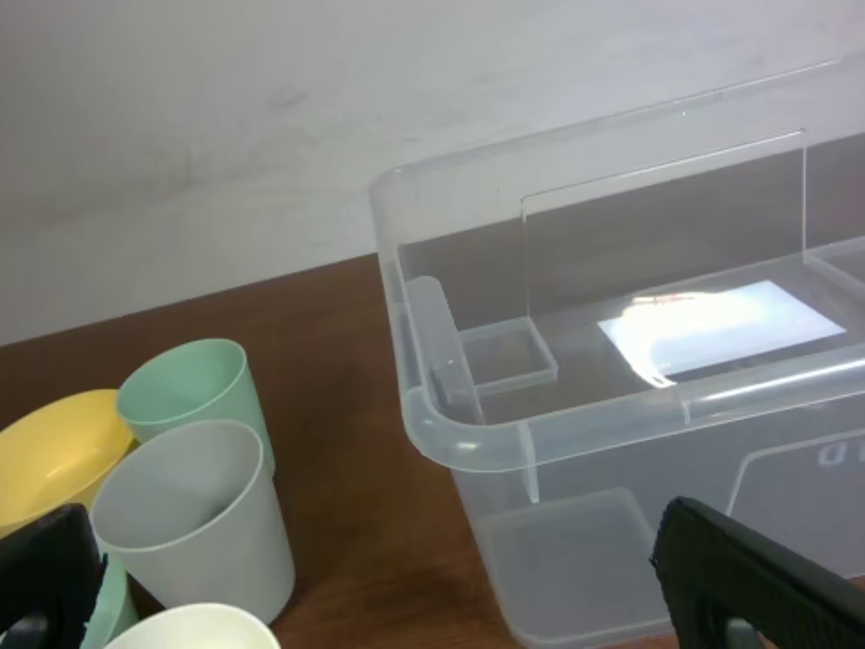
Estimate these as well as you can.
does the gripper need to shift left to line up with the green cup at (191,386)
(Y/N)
Y
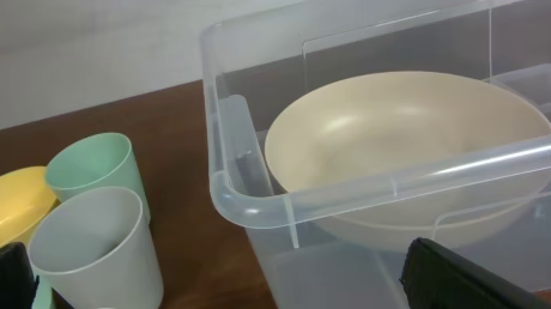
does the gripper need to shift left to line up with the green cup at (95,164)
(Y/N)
Y
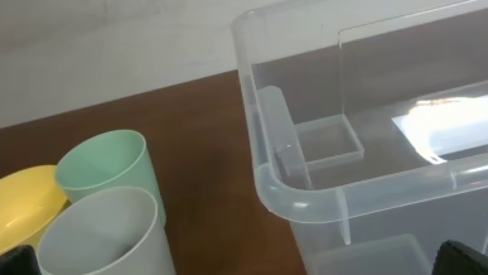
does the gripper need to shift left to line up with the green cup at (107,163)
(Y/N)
Y
